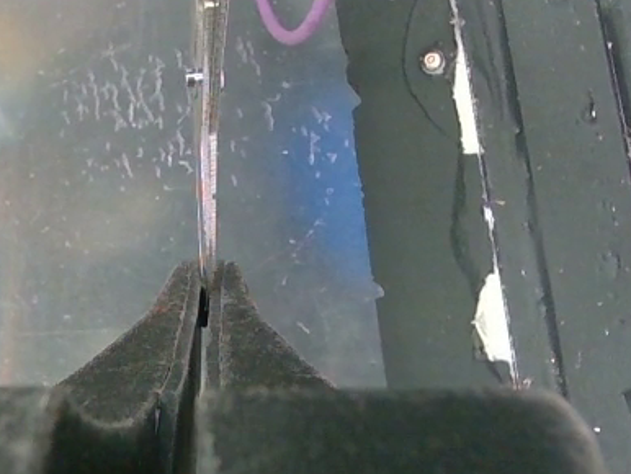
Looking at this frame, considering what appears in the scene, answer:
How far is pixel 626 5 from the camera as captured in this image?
0.971 ft

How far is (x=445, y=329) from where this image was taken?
32.2 centimetres

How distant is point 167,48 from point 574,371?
303mm

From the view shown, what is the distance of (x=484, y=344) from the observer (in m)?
0.312

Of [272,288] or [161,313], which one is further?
[272,288]

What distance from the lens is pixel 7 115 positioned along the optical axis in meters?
0.498

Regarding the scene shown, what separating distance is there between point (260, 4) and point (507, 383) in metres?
0.248

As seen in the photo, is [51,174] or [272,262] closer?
[272,262]

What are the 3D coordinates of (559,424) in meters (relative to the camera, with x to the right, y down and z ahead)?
(0.013, 0.010, 0.036)

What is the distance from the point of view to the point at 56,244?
1.523 ft

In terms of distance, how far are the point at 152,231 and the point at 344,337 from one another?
0.494ft

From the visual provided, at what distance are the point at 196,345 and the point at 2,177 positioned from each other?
47.5cm

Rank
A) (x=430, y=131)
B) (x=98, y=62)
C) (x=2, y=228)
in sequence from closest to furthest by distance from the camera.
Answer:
(x=430, y=131) → (x=98, y=62) → (x=2, y=228)

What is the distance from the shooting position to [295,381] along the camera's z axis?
0.263ft

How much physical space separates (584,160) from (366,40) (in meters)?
0.124

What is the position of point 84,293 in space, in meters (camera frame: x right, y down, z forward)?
(-0.166, 0.041, 0.448)

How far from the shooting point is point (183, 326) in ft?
0.326

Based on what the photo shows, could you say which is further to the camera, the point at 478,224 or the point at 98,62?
the point at 98,62

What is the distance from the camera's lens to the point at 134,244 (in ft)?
1.394

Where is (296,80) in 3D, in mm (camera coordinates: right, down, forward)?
(-11, -90, 364)

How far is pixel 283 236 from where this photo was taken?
1.205 feet

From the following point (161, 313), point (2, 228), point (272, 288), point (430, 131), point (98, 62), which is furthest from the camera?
point (2, 228)

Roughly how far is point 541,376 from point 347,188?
12.9 centimetres
